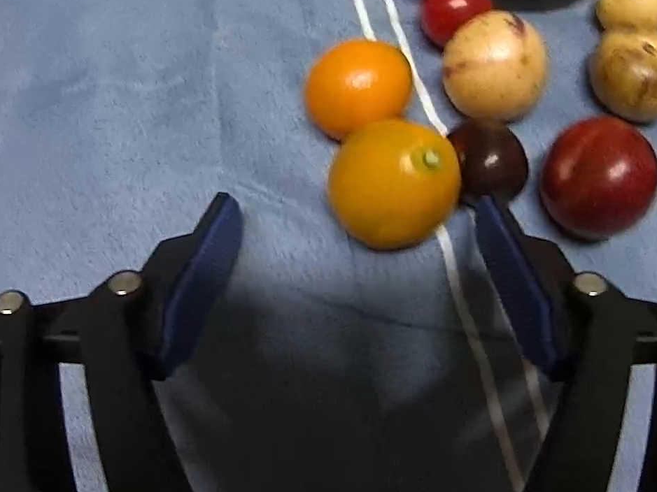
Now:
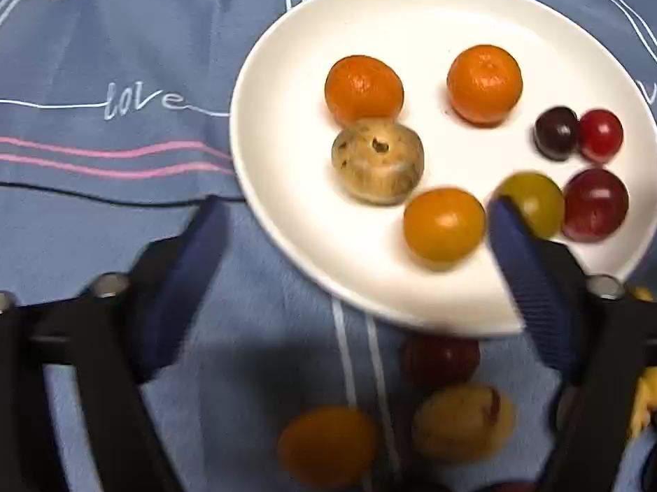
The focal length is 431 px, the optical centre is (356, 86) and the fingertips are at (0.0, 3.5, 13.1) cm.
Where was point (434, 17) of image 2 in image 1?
out of view
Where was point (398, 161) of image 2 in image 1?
out of view
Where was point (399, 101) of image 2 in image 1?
out of view
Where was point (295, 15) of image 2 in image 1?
out of view
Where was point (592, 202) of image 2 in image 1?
out of view
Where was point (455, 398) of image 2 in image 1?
[477, 23]
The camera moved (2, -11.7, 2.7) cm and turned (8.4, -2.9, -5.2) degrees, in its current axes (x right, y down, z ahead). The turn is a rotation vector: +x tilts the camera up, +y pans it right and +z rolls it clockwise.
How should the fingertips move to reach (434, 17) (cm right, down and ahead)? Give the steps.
Same point in image 1: out of view, so can't triangulate
Depth ~ 31.5 cm
Right of the camera = (x - centre x) * depth / focal length = (434 - 356) * 31.5 / 431 = 5.7 cm
Down from the camera = (y - centre y) * depth / focal length = (17 - 86) * 31.5 / 431 = -5.0 cm
From the fingertips = (right, down, depth) - fingertips = (5.7, -5.0, 31.5) - (0.0, 3.5, 13.1) = (5.7, -8.5, 18.4) cm
If I closed now, would that point be between the fingertips? no
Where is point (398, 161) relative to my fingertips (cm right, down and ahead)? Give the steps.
Same point in image 1: out of view, so can't triangulate
Depth ~ 20.3 cm
Right of the camera = (x - centre x) * depth / focal length = (398 - 356) * 20.3 / 431 = 2.0 cm
Down from the camera = (y - centre y) * depth / focal length = (161 - 86) * 20.3 / 431 = 3.5 cm
From the fingertips = (right, down, depth) - fingertips = (2.0, 3.5, 20.3) - (0.0, 3.5, 13.1) = (2.0, 0.0, 7.2) cm
If I closed now, would that point be between the fingertips? no
